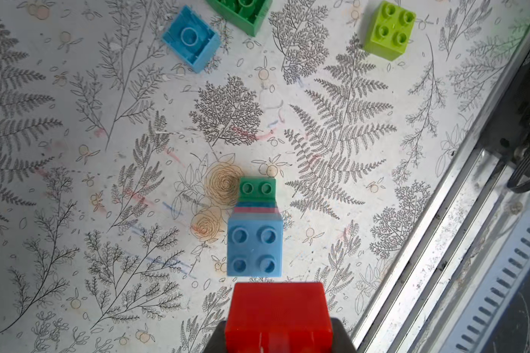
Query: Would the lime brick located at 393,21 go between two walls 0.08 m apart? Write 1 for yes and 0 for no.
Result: 1
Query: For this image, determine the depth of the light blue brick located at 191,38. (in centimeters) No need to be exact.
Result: 20 cm.
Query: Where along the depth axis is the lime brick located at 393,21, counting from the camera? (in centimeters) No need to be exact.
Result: 21 cm.
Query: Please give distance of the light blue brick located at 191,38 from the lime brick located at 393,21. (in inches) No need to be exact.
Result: 7 in.
